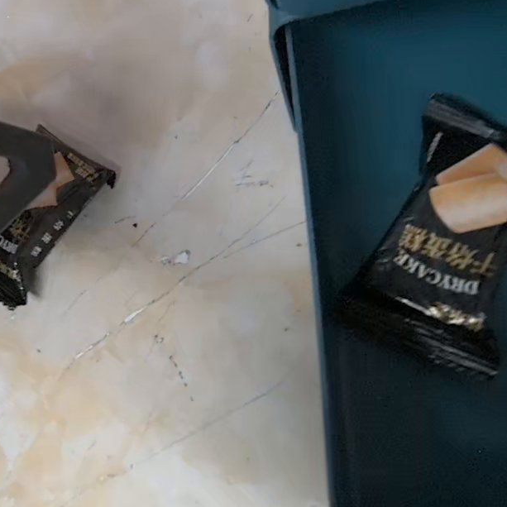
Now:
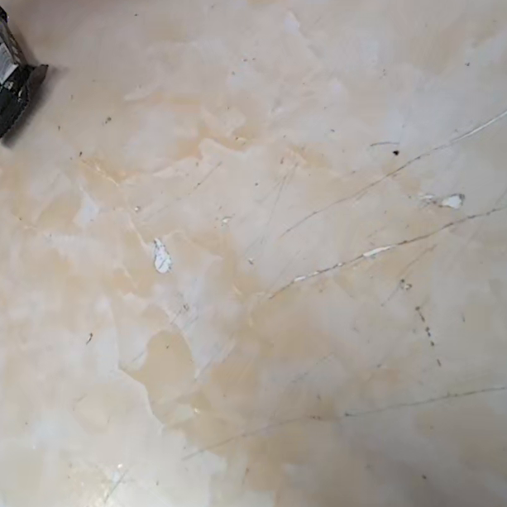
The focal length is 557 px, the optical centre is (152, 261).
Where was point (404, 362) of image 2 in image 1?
[168, 407]
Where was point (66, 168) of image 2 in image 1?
out of view
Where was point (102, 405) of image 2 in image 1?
out of view
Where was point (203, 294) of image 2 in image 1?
[4, 390]
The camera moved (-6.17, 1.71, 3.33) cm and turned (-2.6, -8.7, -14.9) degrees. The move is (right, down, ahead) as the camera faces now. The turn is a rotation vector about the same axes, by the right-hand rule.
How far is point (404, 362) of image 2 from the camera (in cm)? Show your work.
Match in image 1: (168, 407)
Lens distortion: small, but non-square pixels can throw off triangulation
Estimated depth ≈ 19.8 cm
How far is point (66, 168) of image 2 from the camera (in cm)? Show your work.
Match in image 1: out of view, so can't triangulate
Estimated depth ≈ 29.2 cm
